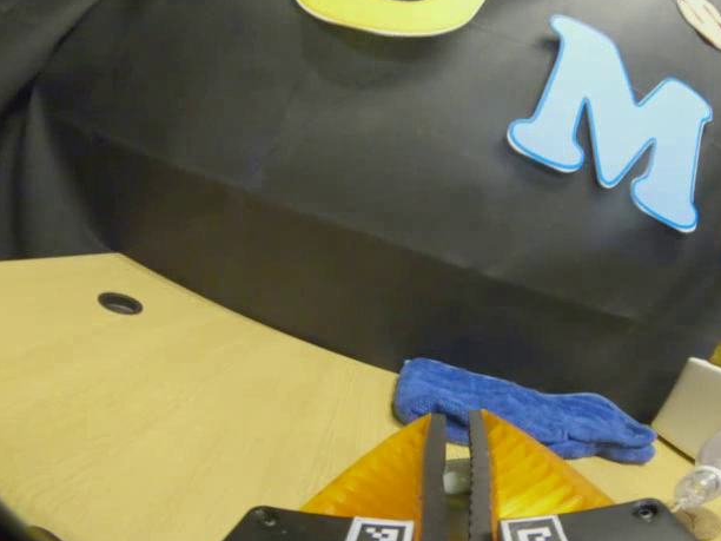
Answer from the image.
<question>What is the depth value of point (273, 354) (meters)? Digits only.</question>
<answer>0.443</answer>
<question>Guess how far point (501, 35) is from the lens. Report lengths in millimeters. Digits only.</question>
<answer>449</answer>
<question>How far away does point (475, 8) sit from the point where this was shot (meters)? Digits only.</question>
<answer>0.441</answer>
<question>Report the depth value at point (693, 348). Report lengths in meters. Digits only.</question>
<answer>0.470</answer>
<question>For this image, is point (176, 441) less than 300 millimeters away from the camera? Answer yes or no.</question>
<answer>yes</answer>
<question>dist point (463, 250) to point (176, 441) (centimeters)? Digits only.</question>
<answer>41.8</answer>
